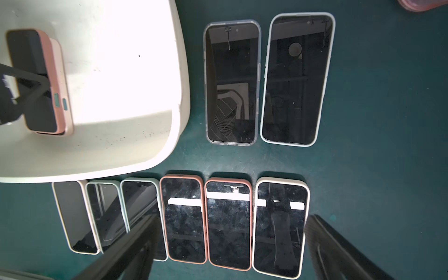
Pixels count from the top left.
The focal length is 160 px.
I'm trying to aim at the paler phone near column 63, row 80 — tell me the sideways and up/down shift.
Answer: Needs 0.277 m to the left and 0.050 m up to point at the paler phone near column 63, row 80.
Measured only along the gripper's pointing direction, how far away from the fingertips is the paler phone near column 63, row 80?
Answer: 0.208 m more.
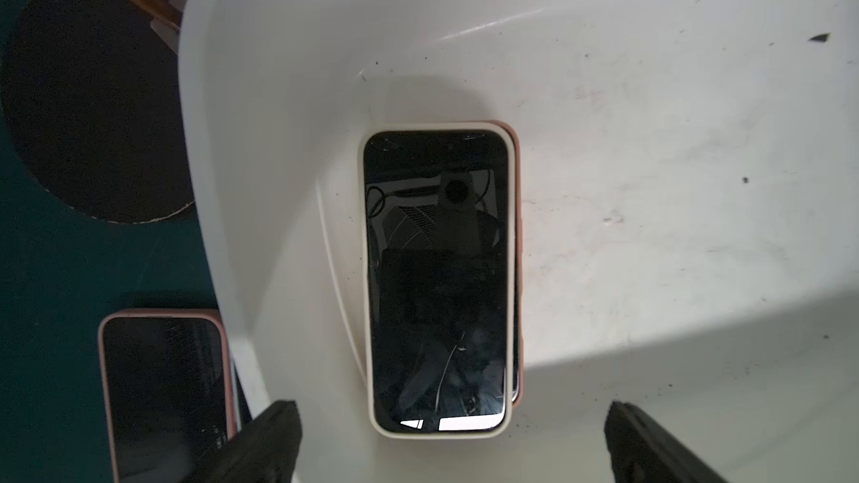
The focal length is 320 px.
I'm trying to aim at the storage box near column 647, row 185 — tell me the sideways and up/down shift.
Answer: Needs 0.115 m to the right and 0.028 m up to point at the storage box near column 647, row 185.
Measured only along the gripper's pointing direction, how far away from the fingertips is the cream-cased phone near column 436, row 280?
Answer: 0.071 m more.
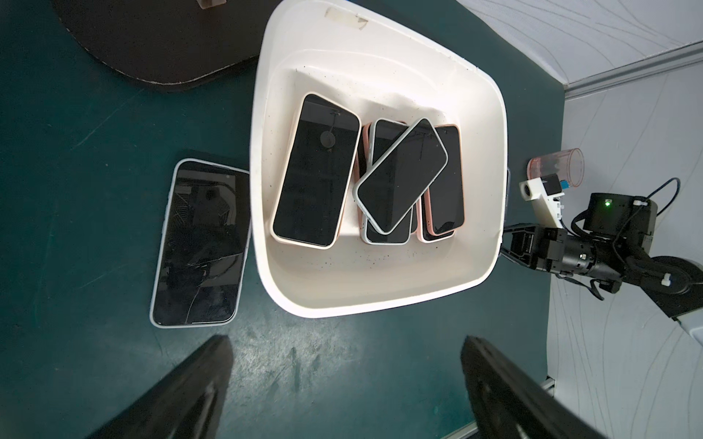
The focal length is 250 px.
I'm trying to aim at the phones near column 316, row 171 — tell me the sideways and up/down shift.
Answer: Needs 0.033 m to the left and 0.006 m up to point at the phones near column 316, row 171.
Measured only along the gripper's pointing direction, how far away from the fingertips is the cracked phone near column 202, row 243?
Answer: 0.140 m more.
